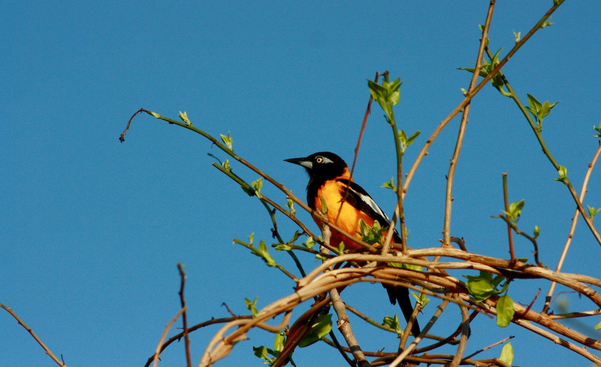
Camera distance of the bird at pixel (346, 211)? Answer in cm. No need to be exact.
I'd say 79 cm.
